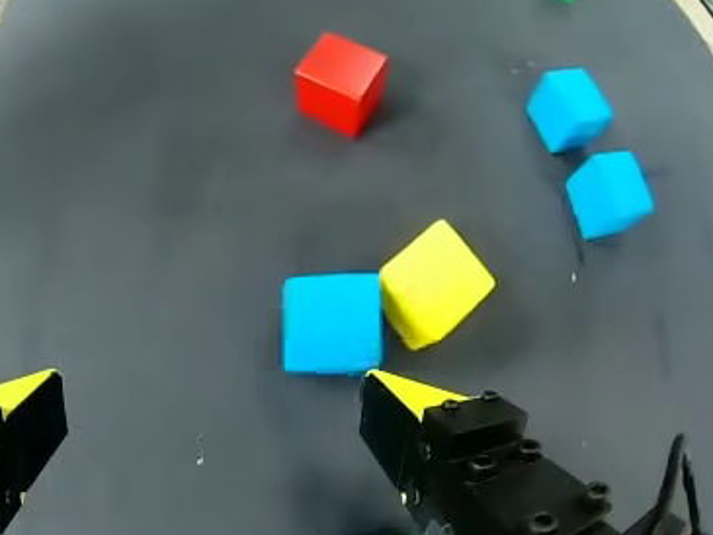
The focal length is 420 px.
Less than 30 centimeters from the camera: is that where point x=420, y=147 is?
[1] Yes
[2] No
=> [1] Yes
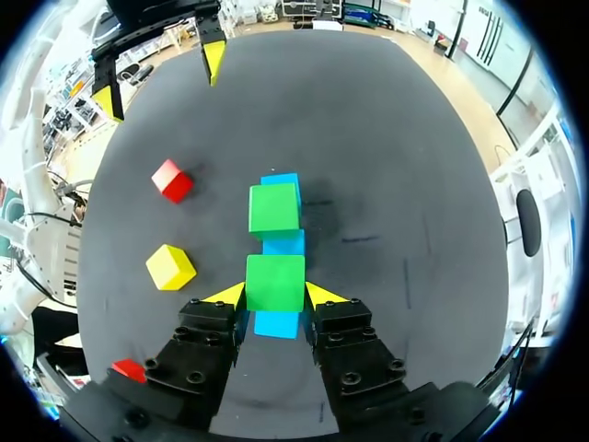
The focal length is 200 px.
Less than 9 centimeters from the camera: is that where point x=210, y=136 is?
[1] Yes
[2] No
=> [2] No
